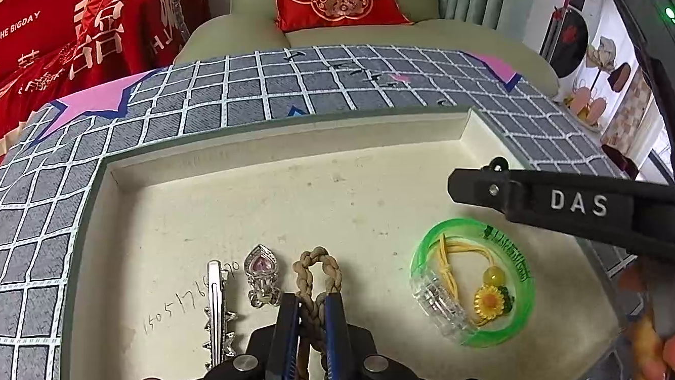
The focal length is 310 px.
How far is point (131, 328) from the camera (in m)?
0.14
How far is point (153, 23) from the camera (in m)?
0.57
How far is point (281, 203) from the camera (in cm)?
19.4
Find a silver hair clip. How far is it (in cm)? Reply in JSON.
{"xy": [260, 265], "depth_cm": 15.7}
